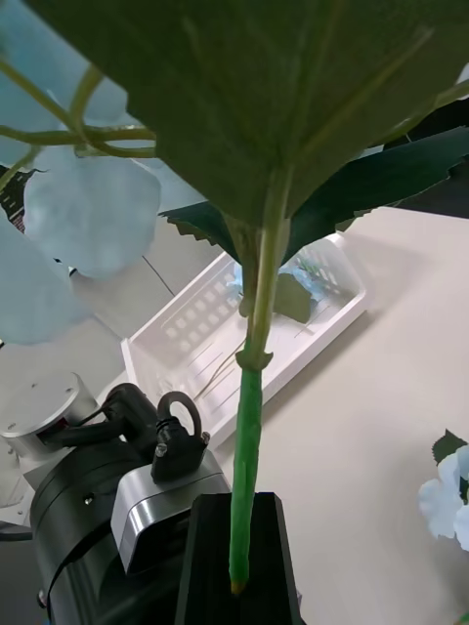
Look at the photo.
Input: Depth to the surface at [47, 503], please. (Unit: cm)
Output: 22.4 centimetres
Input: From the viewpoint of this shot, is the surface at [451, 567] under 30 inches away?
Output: yep
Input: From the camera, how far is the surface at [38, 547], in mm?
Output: 214 millimetres
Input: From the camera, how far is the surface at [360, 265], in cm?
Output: 52.6 centimetres
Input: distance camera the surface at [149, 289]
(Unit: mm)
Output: 2189 millimetres
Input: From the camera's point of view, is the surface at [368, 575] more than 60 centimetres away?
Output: nope
